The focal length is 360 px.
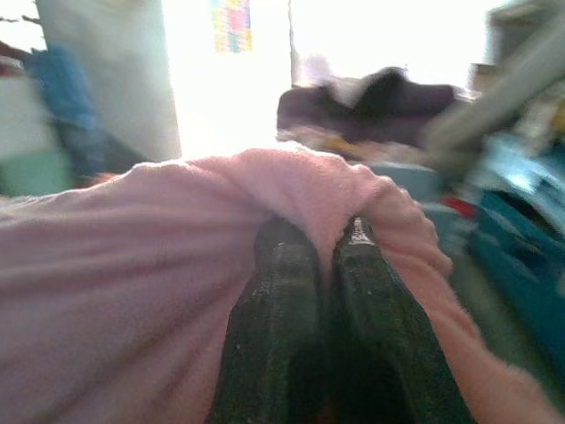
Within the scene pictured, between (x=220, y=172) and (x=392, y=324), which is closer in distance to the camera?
(x=392, y=324)

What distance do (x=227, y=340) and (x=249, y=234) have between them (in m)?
0.041

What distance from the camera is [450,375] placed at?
0.059 m

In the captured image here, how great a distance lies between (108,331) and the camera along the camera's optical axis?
3.19 inches

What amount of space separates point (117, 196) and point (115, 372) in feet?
0.180

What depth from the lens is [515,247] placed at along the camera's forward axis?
0.777 m

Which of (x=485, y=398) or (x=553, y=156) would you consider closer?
(x=485, y=398)

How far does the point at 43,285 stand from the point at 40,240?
0.016m

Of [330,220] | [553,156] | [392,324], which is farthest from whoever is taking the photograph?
[553,156]

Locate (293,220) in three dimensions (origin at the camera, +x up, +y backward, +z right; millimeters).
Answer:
(-2, -88, 3)

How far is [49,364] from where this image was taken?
2.97 inches

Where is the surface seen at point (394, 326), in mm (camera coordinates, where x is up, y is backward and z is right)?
(-19, -60, 19)

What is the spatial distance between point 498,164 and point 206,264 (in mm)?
1005

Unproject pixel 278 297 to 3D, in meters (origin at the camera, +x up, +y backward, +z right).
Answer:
(-0.015, -0.063, -0.001)

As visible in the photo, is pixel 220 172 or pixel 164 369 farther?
pixel 220 172

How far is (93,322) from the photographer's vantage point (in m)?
0.082

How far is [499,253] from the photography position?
841mm

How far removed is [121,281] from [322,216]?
2.08 inches

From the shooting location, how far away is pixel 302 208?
8.6 cm

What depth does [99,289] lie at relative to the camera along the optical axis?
8.9 cm

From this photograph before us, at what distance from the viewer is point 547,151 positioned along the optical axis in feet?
2.553

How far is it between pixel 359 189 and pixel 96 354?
7.4cm

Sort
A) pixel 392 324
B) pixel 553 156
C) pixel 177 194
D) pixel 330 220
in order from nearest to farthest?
pixel 392 324, pixel 330 220, pixel 177 194, pixel 553 156
